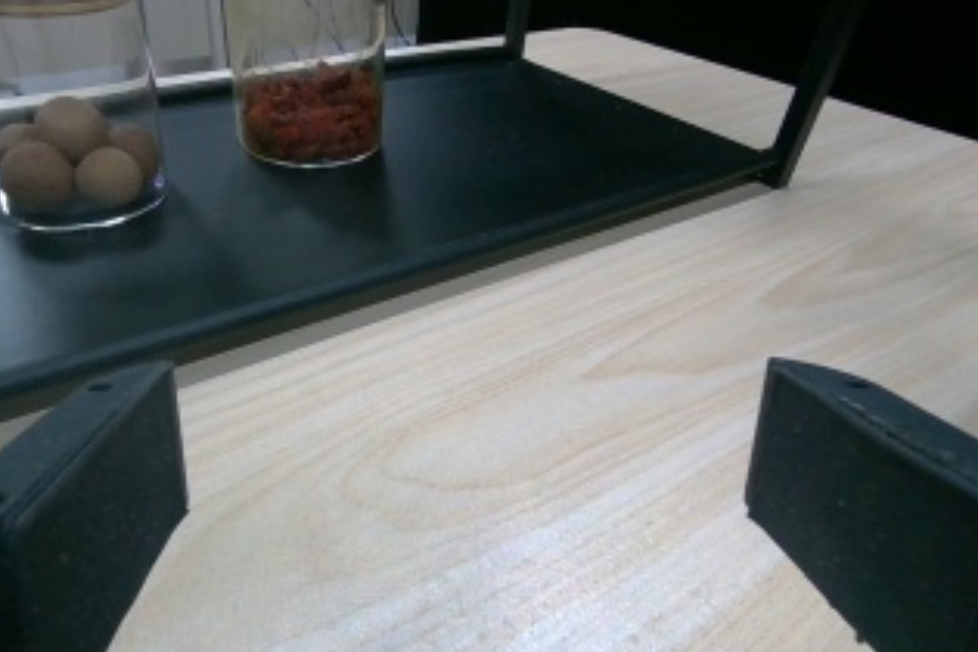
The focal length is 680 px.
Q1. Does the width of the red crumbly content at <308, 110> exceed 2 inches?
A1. No

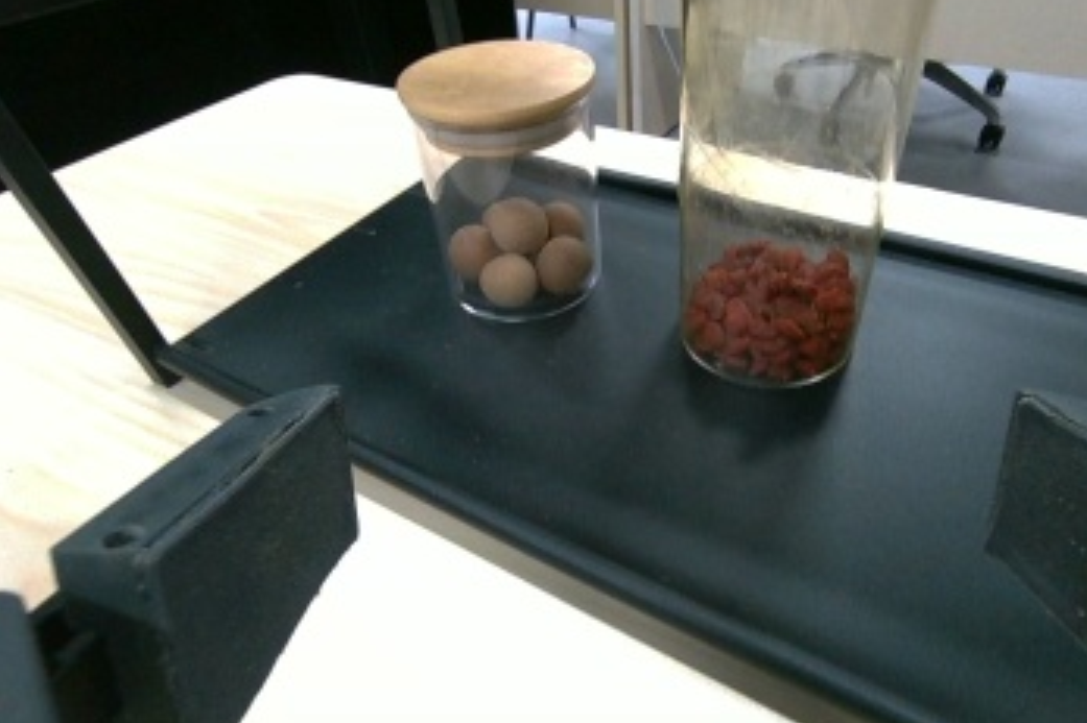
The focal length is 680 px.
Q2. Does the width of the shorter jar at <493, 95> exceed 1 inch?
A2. Yes

